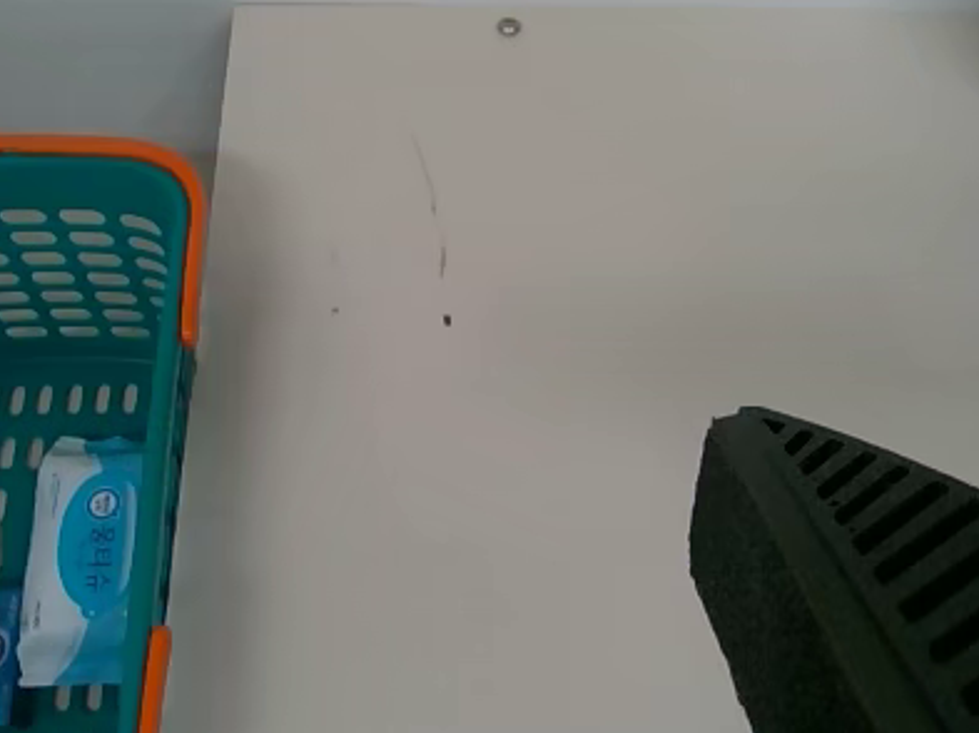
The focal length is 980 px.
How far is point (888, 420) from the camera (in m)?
0.476
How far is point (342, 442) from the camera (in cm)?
47.0
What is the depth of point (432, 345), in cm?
49.4
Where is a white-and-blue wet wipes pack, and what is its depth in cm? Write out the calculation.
Position in the image: (88, 484)
Endpoints: (67, 683), (91, 442)
Apparent span = sqrt((91 - 67)^2 + (683 - 442)^2) = 242 px
Physical span ≈ 13.8 cm
Distance = focal length * physical span / apparent span = 980 * 13.8 / 242 = 55.9 cm
